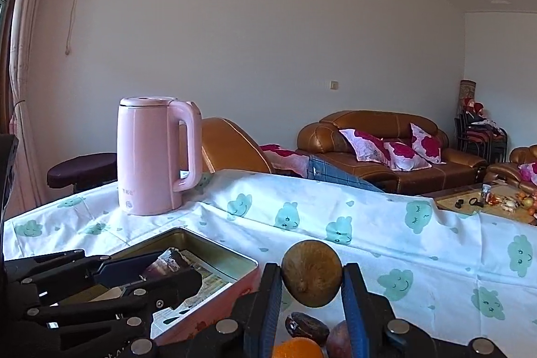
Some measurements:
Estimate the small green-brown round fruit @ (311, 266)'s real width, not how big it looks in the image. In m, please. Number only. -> 0.024
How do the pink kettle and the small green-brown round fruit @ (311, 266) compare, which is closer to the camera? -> small green-brown round fruit
